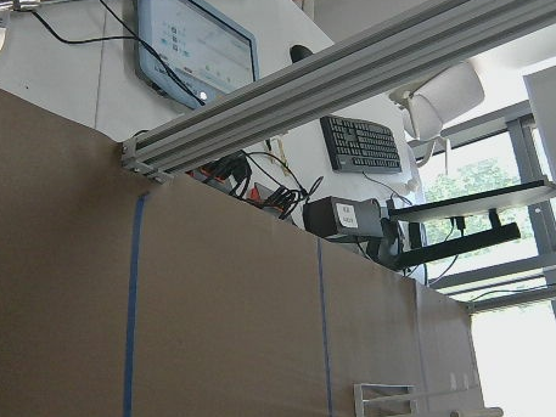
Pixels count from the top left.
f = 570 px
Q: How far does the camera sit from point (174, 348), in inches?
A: In camera coordinates, point (174, 348) has a depth of 25.4 inches.
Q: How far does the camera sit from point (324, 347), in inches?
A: In camera coordinates, point (324, 347) has a depth of 35.5 inches.
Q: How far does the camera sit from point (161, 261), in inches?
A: In camera coordinates, point (161, 261) has a depth of 26.1 inches.
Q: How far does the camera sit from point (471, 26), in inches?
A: In camera coordinates, point (471, 26) has a depth of 17.7 inches.
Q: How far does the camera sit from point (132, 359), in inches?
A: In camera coordinates, point (132, 359) has a depth of 23.4 inches.
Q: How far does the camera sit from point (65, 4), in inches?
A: In camera coordinates, point (65, 4) has a depth of 30.8 inches.
